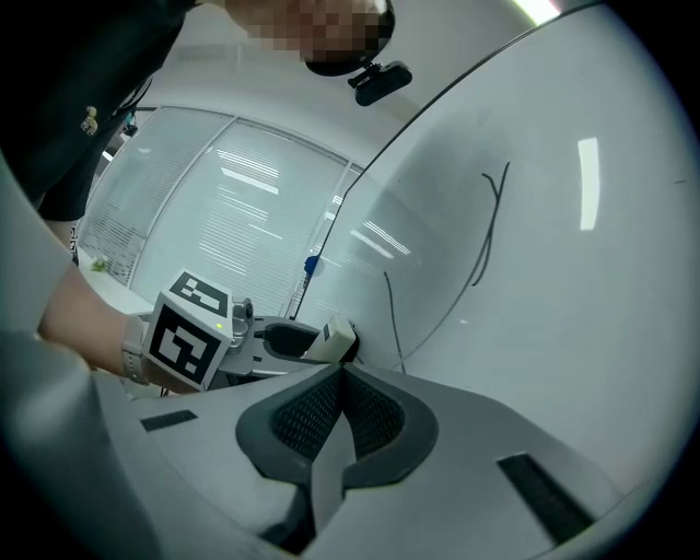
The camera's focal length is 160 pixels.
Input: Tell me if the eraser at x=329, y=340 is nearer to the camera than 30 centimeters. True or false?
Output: true
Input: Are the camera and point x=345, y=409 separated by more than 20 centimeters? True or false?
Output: false
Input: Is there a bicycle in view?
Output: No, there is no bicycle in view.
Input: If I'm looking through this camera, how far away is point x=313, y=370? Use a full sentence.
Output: The estimated depth of point x=313, y=370 from the camera is 9.0 centimeters.
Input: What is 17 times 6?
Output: 17 times 6 is 102.
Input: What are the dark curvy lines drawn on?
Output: The whiteboard.
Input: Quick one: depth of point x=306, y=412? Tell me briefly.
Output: The range from the camera to point x=306, y=412 is 6.5 centimeters.
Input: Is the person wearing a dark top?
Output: Yes, the person is wearing a dark top.
